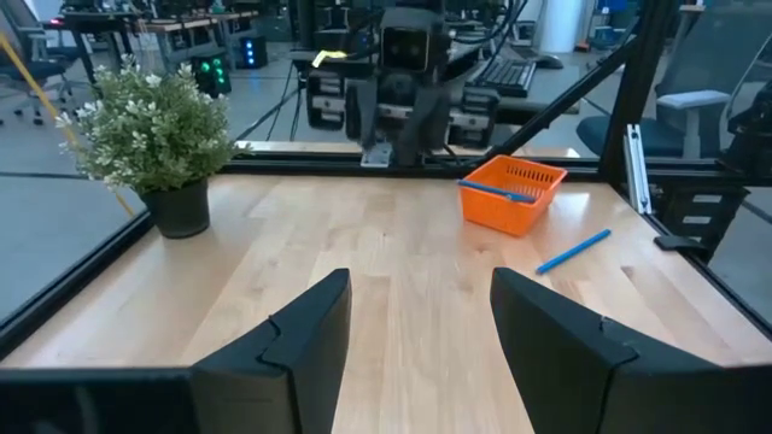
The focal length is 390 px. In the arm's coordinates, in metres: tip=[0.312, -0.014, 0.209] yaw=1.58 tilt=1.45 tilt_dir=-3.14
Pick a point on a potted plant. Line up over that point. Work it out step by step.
Potted plant: pixel (153, 124)
Where the gripper would land: below the image
Offset right in the image ≈ -0.269 m
Offset up in the image ≈ 0.336 m
Image right, in the arm's axes = (cos(yaw), sin(yaw)) = (cos(1.58), sin(1.58)) = (-0.009, 1.000)
Image up, in the arm's axes = (-sin(yaw), cos(yaw)) = (-1.000, -0.009)
Move = offset right × image right + offset up × image up = -0.269 × (-0.009, 1.000) + 0.336 × (-1.000, -0.009) = (-0.334, -0.272) m
Target = tip + move = (0.312, -0.014) + (-0.334, -0.272) = (-0.022, -0.286) m
Distance to move = √((-0.334)² + (-0.272)²) = 0.431 m
Lined up to begin with (within 0.02 m)? 0.431 ≥ 0.02, so no
